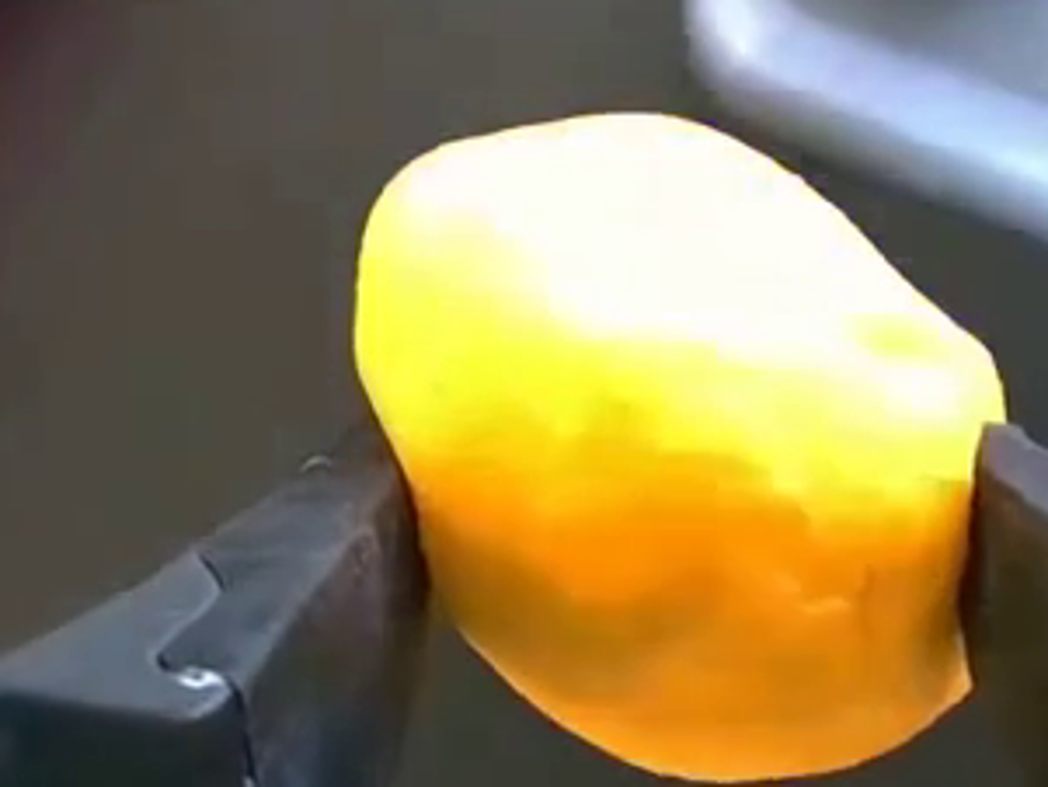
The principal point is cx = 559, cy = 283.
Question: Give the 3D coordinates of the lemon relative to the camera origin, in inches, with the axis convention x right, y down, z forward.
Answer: (0.4, 0.4, 3.4)

